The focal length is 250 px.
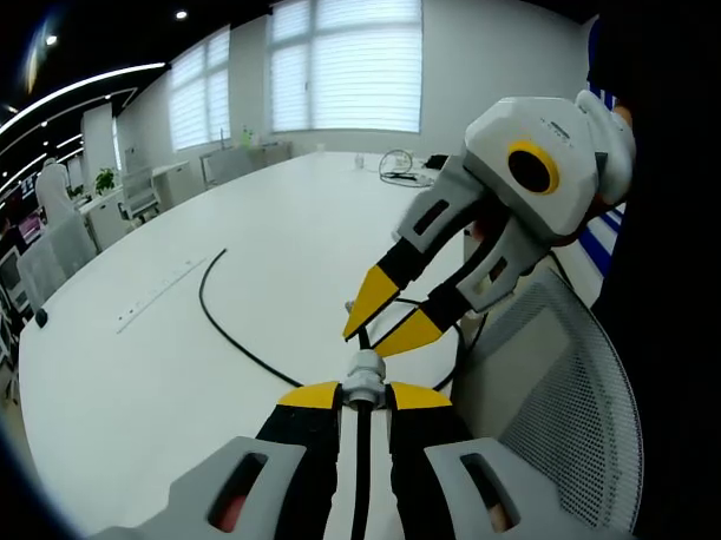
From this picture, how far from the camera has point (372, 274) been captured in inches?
6.00

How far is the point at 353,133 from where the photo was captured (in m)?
2.369

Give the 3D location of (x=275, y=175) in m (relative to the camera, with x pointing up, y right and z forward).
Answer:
(0.535, -0.478, 1.281)

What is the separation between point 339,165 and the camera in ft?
4.770

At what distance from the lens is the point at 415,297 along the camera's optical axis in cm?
43.3

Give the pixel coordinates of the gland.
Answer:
(361, 373)

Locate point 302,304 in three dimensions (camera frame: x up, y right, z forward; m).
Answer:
(-0.059, -0.099, 0.418)

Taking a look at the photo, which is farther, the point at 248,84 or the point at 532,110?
the point at 248,84

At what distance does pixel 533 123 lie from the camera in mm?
73

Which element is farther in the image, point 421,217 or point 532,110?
point 421,217

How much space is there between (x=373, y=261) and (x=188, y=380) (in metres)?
0.420

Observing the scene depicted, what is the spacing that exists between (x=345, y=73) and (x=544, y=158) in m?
2.804

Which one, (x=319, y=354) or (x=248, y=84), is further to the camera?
(x=248, y=84)

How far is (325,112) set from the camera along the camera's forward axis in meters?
2.341

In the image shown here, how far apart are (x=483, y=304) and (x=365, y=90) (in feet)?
8.785

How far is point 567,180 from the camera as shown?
7.5 centimetres

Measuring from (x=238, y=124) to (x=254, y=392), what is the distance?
12.003 feet

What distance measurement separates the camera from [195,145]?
10.570 ft
